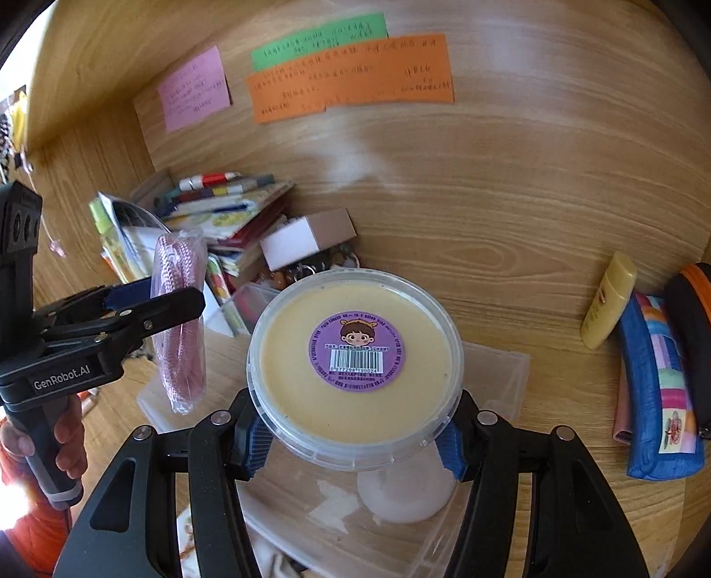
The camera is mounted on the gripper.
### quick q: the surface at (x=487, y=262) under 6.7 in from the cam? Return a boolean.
False

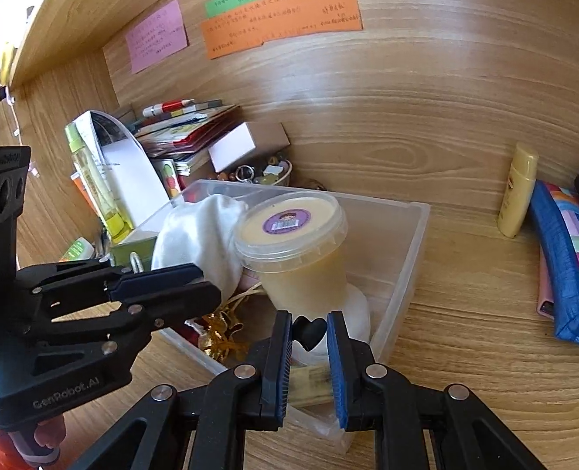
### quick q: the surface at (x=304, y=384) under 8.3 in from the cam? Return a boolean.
True

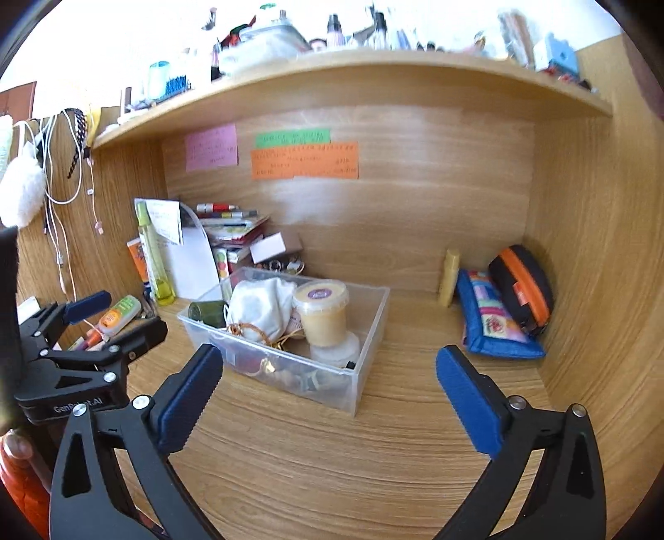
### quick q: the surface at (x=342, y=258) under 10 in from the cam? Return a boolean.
False

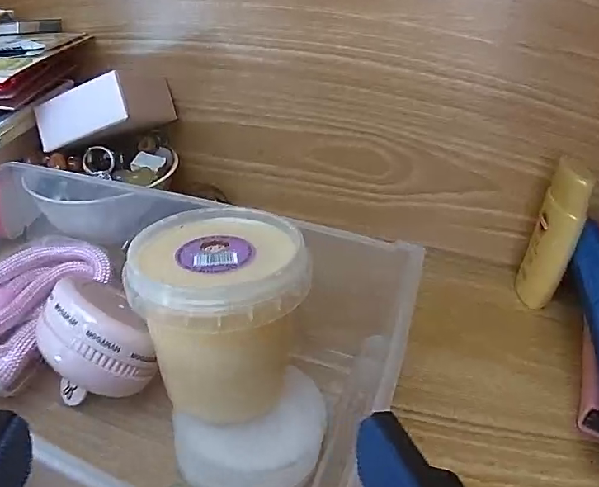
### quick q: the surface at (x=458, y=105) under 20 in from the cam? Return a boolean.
True

